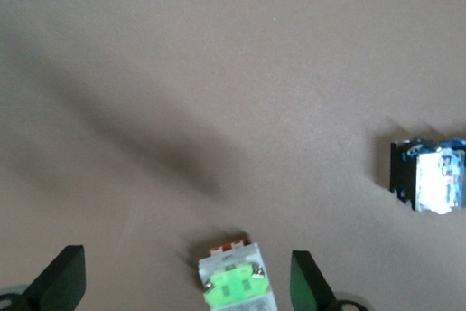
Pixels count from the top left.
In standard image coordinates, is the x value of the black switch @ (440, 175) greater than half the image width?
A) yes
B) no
A) yes

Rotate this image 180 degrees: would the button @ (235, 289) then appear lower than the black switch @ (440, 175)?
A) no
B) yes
A) no

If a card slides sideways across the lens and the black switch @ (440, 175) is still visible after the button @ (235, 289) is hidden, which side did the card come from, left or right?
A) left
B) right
A) left

